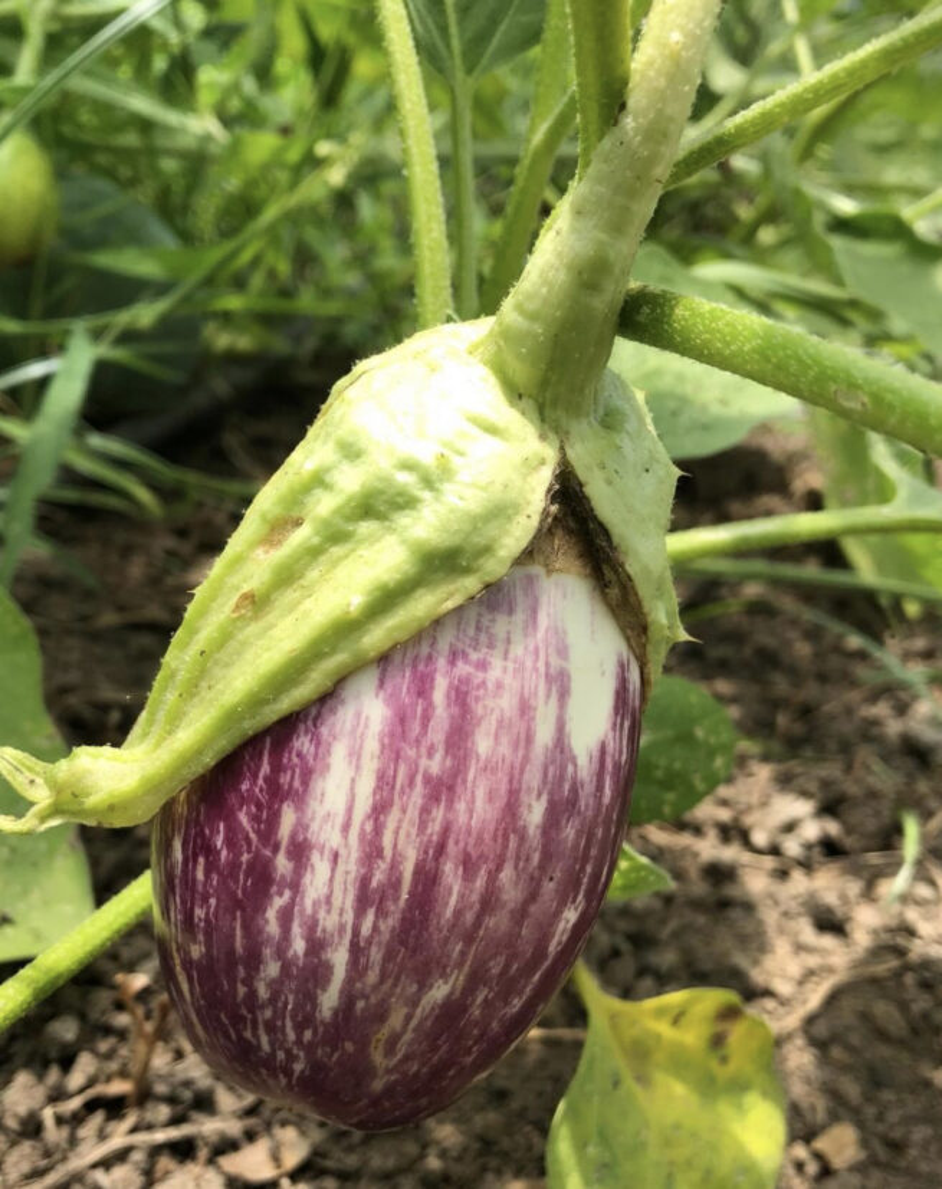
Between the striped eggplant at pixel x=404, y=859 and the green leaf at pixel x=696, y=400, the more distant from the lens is the green leaf.
